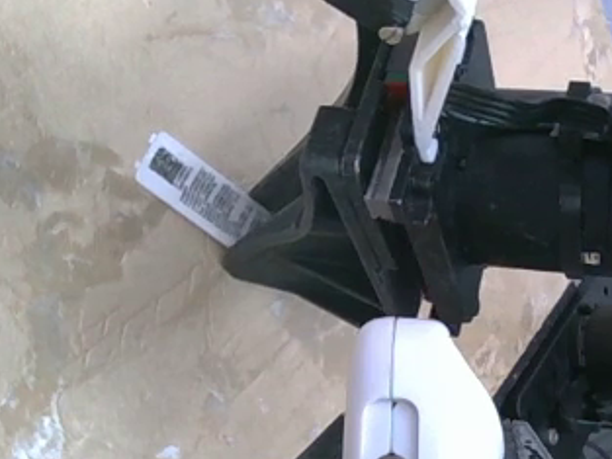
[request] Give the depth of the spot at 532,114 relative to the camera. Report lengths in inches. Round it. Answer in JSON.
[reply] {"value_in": 9}
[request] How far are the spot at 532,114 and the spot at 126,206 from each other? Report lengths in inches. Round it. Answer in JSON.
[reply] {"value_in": 6}
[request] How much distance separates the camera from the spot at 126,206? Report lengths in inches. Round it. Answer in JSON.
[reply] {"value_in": 12}
